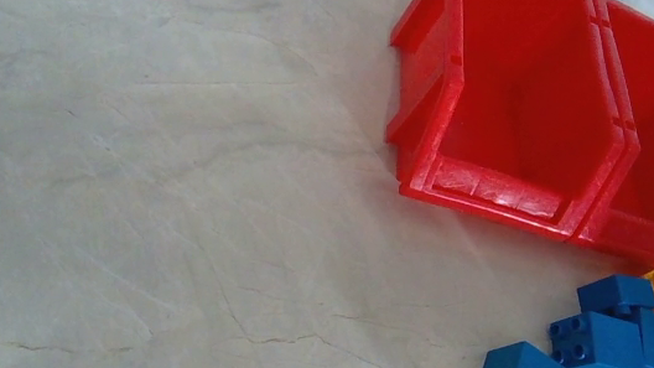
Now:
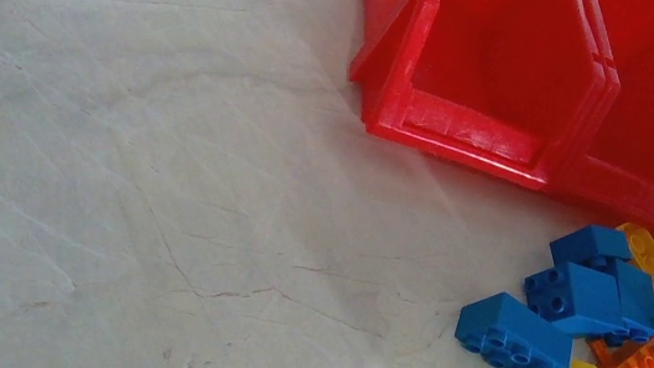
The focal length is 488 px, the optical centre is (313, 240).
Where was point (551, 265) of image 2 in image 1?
[578, 312]
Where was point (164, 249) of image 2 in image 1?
[223, 301]
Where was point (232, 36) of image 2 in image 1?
[281, 108]
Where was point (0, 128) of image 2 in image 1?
[94, 201]
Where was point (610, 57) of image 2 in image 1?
[630, 120]
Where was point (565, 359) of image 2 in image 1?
out of view
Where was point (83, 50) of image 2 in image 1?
[158, 129]
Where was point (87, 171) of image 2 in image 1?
[161, 235]
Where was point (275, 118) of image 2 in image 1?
[318, 180]
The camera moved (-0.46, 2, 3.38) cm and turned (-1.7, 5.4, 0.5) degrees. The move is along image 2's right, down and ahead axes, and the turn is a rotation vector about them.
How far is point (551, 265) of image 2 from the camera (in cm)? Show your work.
Same point in image 1: (578, 312)
Lens distortion: small
With the camera's turn undone = (578, 312) rotated by (1.7, -5.4, -0.5) degrees = (521, 292)
Shift in x = 521 − 551 = -30 px
Pixels from centre = 521 − 313 = 208 px
Depth = (focal length × move right − pixels from centre × move ahead) / shift = (488 × (-0.46) − 208 × 3.38) / (-30) = (-224.48 − 703.04) / (-30) = -927.52 / (-30) = 30.9 cm
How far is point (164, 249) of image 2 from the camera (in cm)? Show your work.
Same point in image 1: (223, 301)
Lens distortion: small
With the camera's turn undone = (223, 301) rotated by (1.7, -5.4, -0.5) degrees = (175, 289)
Shift in y = 289 − 249 = 40 px
Pixels from centre = 289 − 240 = 49 px
Depth = (focal length × move down − pixels from centre × move ahead) / shift = (488 × 2 − 49 × 3.38) / 40 = (976 − 165.62) / 40 = 810.38 / 40 = 20.3 cm
